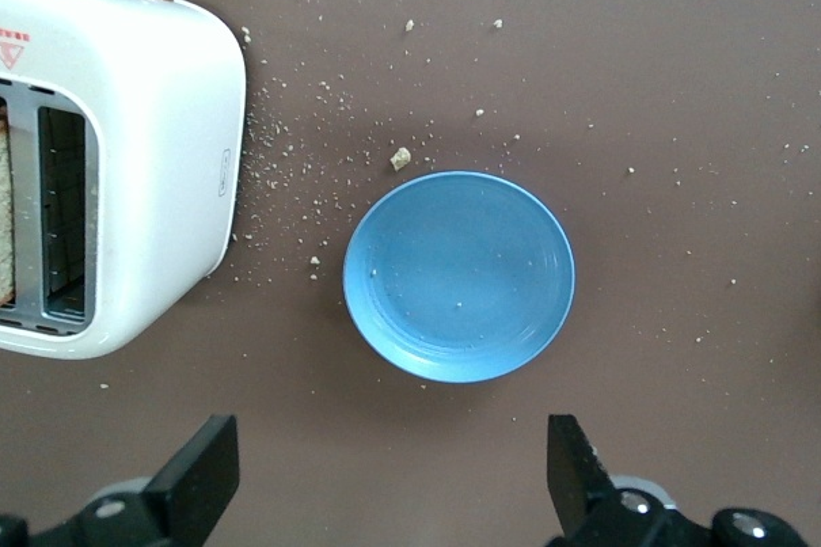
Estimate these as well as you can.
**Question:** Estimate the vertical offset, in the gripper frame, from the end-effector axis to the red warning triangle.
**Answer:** Up by 141 mm

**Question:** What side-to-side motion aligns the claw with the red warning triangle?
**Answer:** Left by 201 mm

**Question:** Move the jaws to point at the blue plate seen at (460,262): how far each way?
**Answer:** Right by 38 mm, up by 5 mm

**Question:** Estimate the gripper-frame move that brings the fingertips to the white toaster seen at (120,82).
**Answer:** Left by 150 mm, up by 128 mm, forward by 118 mm

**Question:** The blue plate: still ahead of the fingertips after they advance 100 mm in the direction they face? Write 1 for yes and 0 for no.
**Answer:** 1

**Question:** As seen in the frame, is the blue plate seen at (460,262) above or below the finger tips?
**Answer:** Above

